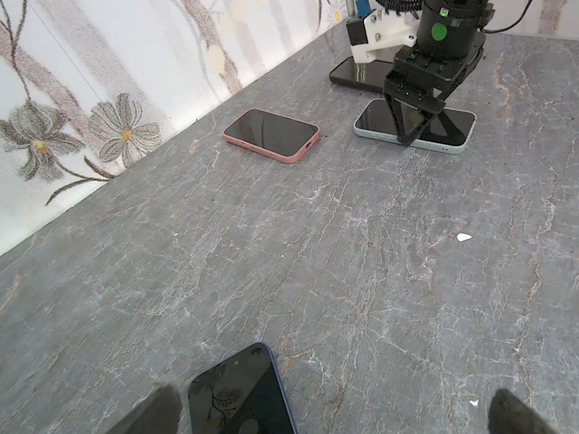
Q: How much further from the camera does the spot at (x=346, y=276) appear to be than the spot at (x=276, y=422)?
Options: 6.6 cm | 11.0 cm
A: 6.6 cm
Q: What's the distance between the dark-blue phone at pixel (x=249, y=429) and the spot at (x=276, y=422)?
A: 2.1 cm
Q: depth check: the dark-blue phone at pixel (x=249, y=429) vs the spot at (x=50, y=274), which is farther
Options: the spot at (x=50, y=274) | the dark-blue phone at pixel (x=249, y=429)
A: the spot at (x=50, y=274)
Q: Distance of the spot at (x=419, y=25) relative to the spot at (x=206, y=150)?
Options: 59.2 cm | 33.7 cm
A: 33.7 cm
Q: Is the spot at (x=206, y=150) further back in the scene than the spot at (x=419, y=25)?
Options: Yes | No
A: Yes
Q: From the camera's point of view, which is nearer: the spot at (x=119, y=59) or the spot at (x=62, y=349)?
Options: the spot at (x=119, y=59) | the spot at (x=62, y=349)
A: the spot at (x=62, y=349)
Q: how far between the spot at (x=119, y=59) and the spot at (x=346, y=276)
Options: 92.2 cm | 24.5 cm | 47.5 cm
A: 47.5 cm
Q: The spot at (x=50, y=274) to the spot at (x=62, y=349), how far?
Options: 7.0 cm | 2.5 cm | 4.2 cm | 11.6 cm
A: 11.6 cm
